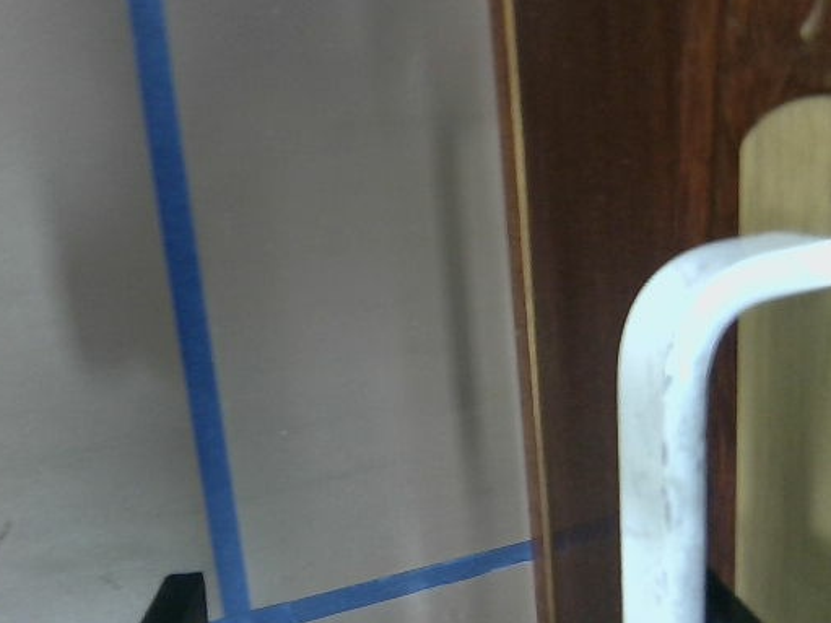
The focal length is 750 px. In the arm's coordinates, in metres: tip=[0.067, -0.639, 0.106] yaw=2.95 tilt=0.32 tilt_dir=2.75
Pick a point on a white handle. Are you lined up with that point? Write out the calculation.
White handle: at (661, 477)
Going straight down, the gripper lands at: (311, 429)
Gap right in the image ≈ 0.026 m
Gap up in the image ≈ 0.035 m, ignoring height (the point only appears below the landing spot because of the viewpoint)
Image right, in the arm's axes = (cos(yaw), sin(yaw)) = (cos(2.95), sin(2.95)) = (-0.982, 0.190)
Image up, in the arm's axes = (-sin(yaw), cos(yaw)) = (-0.190, -0.982)
Move = gap right * image right + gap up * image up = 0.026 * (-0.982, 0.190) + 0.035 * (-0.190, -0.982) = (-0.032, -0.029) m
New position = tip + move = (0.067, -0.639) + (-0.032, -0.029) = (0.035, -0.668) m
Length of the move = sqrt((-0.032)^2 + (-0.029)^2) = 0.043 m
Lined up (within 0.02 m)? 0.043 >= 0.02, so no
